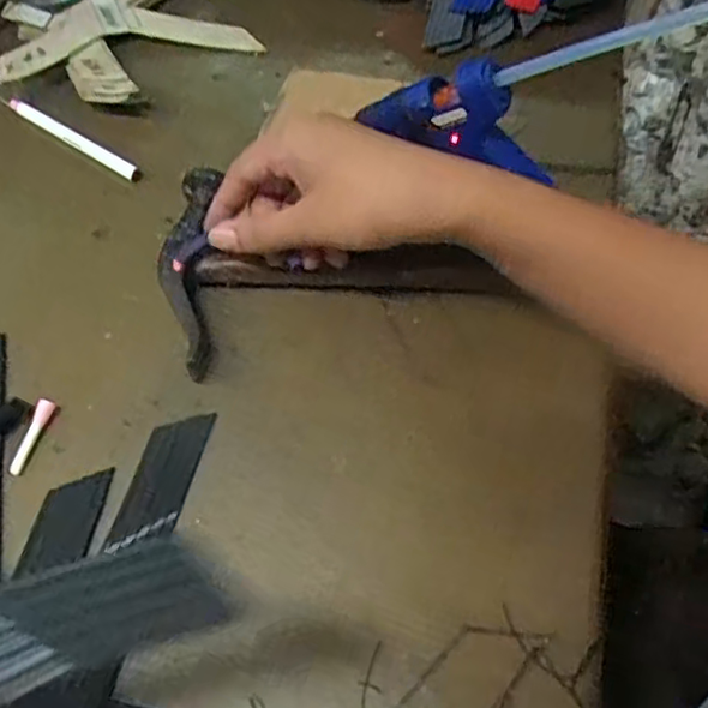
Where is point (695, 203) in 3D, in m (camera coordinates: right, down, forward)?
(0.220, -0.097, 0.472)

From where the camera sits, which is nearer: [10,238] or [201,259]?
[201,259]

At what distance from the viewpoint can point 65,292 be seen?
1.352 feet

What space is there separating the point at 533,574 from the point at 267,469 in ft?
0.42

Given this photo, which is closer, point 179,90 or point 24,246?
point 24,246

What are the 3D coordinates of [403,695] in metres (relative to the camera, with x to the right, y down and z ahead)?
(0.020, 0.132, 0.296)

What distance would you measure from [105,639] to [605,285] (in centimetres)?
25.0

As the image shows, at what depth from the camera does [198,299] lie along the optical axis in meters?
0.40

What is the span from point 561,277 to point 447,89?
0.12 metres

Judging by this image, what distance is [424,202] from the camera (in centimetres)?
32.2

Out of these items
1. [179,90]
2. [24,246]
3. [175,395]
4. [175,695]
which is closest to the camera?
[175,695]

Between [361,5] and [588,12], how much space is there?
16.7 centimetres

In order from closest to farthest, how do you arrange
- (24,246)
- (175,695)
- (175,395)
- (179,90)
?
(175,695)
(175,395)
(24,246)
(179,90)

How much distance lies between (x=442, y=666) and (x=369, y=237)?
0.598 ft

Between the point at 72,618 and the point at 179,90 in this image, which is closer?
the point at 72,618

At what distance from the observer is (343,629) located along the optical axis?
31.0cm

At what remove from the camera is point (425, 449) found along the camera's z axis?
1.175 feet

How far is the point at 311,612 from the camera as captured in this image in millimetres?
314

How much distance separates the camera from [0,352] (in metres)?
0.38

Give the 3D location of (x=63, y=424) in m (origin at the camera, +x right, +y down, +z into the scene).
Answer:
(-0.138, 0.033, 0.363)

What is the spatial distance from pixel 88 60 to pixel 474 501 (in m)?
0.39

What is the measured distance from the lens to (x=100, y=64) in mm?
500

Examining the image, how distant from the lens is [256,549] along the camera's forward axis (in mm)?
329
